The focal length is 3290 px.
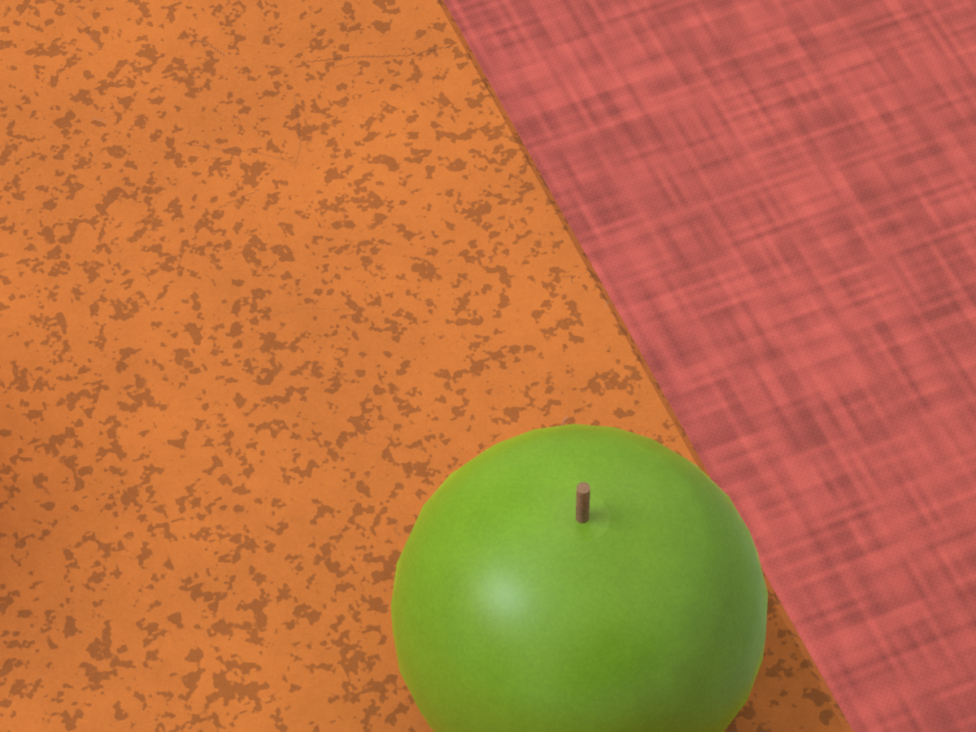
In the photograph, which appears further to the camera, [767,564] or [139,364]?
[767,564]

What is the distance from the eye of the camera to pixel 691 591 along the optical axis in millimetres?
609

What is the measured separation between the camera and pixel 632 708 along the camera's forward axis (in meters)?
0.61

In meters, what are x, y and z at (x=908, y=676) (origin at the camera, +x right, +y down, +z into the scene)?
(0.177, 0.131, 1.385)

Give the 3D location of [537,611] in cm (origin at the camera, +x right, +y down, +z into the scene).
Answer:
(0.9, 4.5, 60.4)

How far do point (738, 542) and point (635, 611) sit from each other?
0.100ft

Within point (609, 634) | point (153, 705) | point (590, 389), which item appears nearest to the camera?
point (609, 634)

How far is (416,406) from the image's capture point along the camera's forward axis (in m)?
0.71

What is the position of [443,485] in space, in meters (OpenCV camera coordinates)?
(-0.009, 0.023, 0.635)

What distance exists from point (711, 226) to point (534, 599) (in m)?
0.93

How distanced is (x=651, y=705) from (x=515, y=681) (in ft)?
0.09

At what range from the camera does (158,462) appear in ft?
2.29

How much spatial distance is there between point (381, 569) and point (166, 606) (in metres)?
0.04

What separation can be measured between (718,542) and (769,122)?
37.72 inches

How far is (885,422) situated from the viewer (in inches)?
57.47

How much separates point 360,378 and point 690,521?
11.9cm

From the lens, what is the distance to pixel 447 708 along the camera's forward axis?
61.8 centimetres

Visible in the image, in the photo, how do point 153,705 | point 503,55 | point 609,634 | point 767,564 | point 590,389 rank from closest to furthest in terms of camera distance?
point 609,634
point 153,705
point 590,389
point 767,564
point 503,55

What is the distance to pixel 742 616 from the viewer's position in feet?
2.03

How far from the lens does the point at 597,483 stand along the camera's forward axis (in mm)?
616

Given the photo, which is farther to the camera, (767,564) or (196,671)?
(767,564)

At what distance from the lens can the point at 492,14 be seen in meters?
1.60
